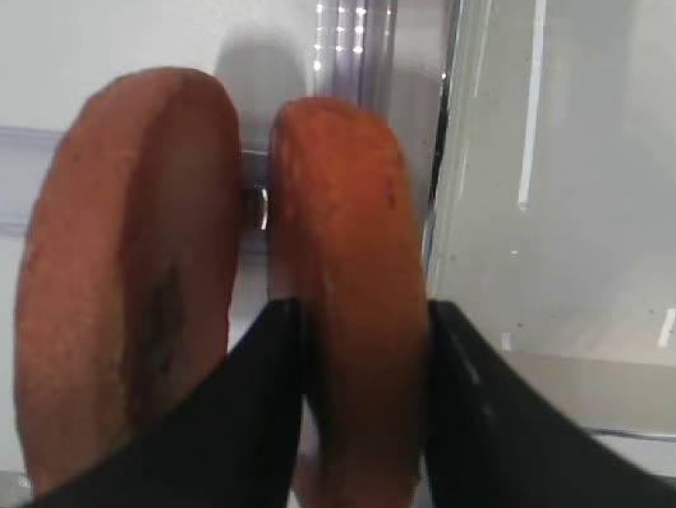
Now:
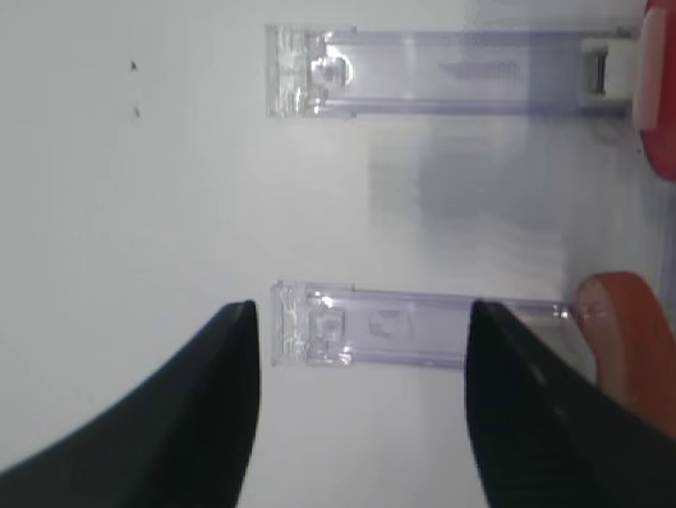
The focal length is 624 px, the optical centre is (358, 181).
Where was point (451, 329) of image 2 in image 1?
[34, 177]
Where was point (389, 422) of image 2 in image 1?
out of view
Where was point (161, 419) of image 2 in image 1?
on the gripper
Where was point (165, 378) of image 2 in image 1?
on the gripper
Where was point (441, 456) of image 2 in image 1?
hidden
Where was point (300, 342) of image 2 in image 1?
out of view
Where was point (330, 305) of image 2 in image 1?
out of view
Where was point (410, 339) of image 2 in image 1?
out of view
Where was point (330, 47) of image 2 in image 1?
out of view
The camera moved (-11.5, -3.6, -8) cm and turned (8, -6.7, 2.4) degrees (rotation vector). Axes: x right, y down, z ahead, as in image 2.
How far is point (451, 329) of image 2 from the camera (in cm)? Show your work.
In image 1: (34, 177)
Lens distortion: small
With the camera's turn undone = (34, 177) rotated by (-8, 6.7, -2.4) degrees = (121, 274)
Parallax in x = 121 - 451 = -330 px
Pixels from centre = 121 - 358 = -237 px
Depth = (focal length * move right - pixels from centre * move ahead) / parallax = (624 * (-11.5) - (-237) * (-8)) / (-330) = (-7176 - 1896) / (-330) = -9072 / (-330) = 27.5 cm
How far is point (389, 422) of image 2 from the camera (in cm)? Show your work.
In image 1: out of view, so can't triangulate
Estimated depth ~ 28.9 cm
